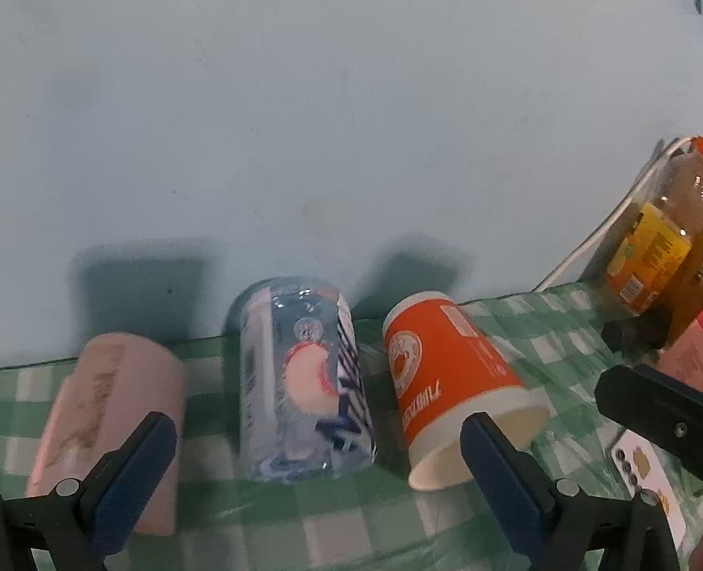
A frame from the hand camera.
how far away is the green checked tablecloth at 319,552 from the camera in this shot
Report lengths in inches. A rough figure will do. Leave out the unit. 6
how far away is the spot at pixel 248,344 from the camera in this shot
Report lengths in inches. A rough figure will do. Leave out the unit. 7
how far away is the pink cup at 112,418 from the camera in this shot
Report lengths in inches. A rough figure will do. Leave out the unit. 5
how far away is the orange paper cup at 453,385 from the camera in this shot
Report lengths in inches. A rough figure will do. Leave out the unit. 6
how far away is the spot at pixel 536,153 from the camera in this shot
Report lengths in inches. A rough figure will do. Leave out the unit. 9
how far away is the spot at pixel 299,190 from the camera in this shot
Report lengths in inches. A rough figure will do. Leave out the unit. 7
